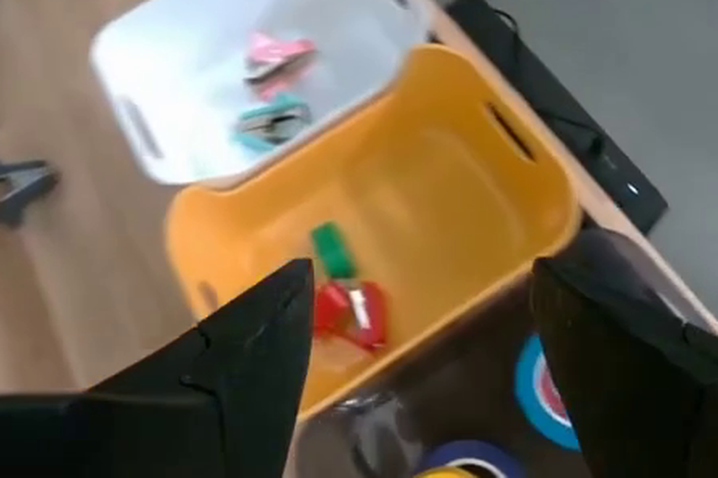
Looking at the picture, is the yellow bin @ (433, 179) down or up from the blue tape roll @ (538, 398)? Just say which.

Up.

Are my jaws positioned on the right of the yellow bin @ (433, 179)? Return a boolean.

False

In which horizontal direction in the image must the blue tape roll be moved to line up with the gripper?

Left.

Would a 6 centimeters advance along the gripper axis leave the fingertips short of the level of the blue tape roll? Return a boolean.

True

